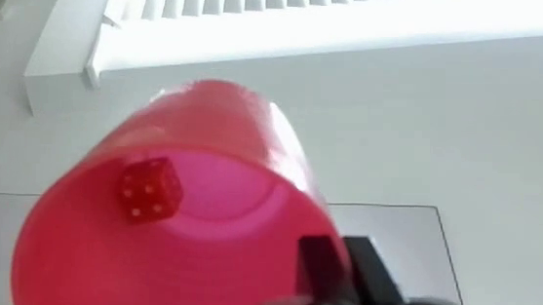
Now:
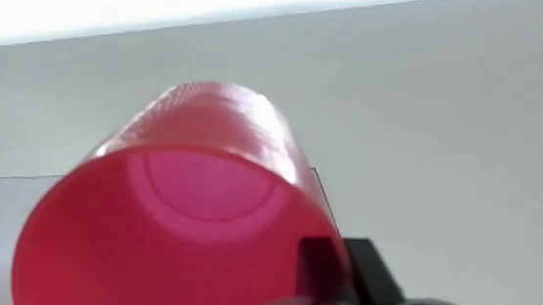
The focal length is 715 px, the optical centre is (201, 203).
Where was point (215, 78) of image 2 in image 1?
[342, 108]
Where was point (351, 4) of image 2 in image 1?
[493, 36]
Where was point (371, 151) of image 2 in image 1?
[502, 194]
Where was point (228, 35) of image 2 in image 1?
[359, 65]
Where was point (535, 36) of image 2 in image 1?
out of view
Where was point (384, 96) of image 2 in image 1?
[522, 136]
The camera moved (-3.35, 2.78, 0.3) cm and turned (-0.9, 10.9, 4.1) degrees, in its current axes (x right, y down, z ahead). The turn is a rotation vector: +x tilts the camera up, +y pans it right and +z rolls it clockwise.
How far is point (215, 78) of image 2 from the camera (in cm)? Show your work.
Match in image 1: (342, 108)
Lens distortion: small
Corrected for the turn = (342, 108) rotated by (0.9, -10.9, -4.1) degrees = (197, 93)
Parallax in x = 197 − 215 = -18 px
Pixels from centre = 197 − 201 = -4 px
Depth = (focal length × move right − pixels from centre × move ahead) ÷ parallax = (715 × (-3.35) − (-4) × 0.3) ÷ (-18) = (-2395.25 − (-1.2)) ÷ (-18) = -2394.05 ÷ (-18) = 133.0 cm
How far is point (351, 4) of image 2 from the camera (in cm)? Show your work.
Match in image 1: (493, 36)
Lens distortion: small
Corrected for the turn = (493, 36) rotated by (0.9, -10.9, -4.1) degrees = (333, 19)
Parallax in x = 333 − 351 = -18 px
Pixels from centre = 333 − 201 = 132 px
Depth = (focal length × move right − pixels from centre × move ahead) ÷ parallax = (715 × (-3.35) − 132 × 0.3) ÷ (-18) = (-2395.25 − 39.6) ÷ (-18) = -2434.85 ÷ (-18) = 135.3 cm
